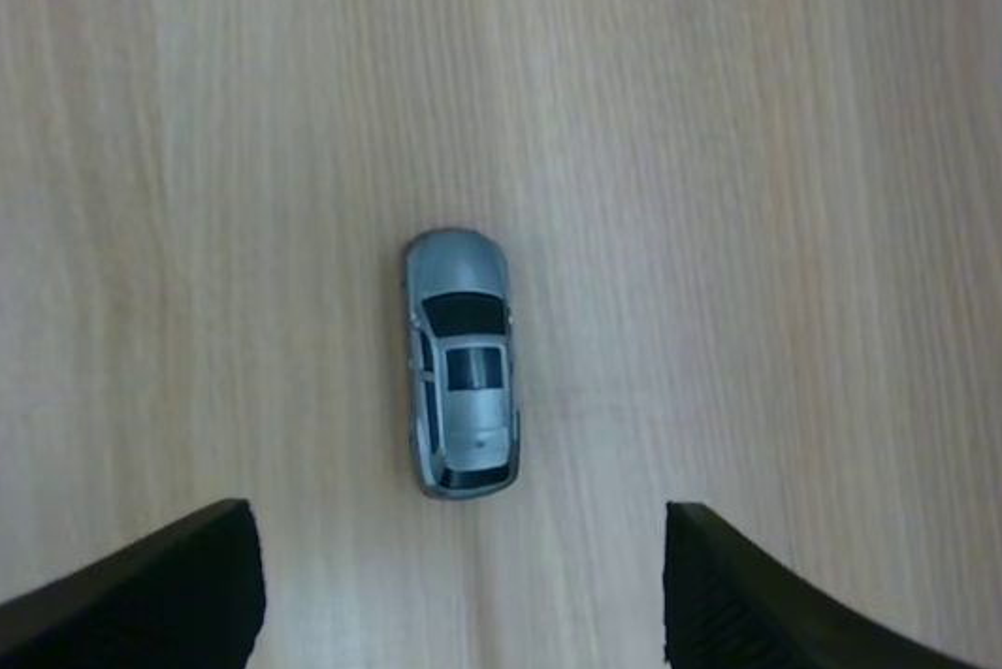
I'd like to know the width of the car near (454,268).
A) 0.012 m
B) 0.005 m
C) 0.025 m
C
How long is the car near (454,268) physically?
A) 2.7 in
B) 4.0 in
A
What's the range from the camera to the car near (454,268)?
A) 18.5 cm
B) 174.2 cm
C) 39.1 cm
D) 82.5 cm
A
